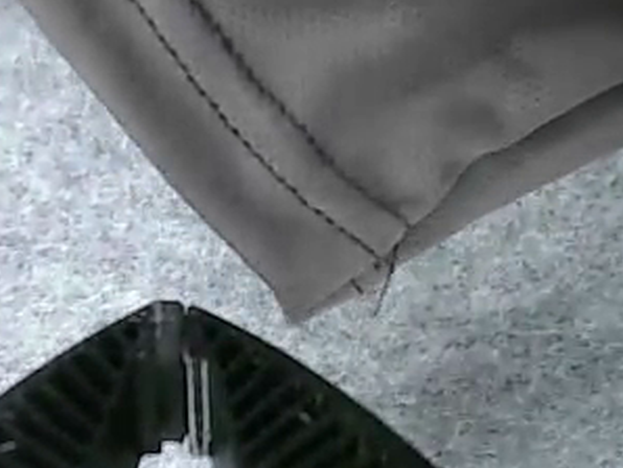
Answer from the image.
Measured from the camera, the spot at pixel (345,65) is 14 cm away.
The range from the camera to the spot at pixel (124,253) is 15 cm.
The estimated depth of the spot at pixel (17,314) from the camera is 16 cm.
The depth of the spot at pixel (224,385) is 11 cm.
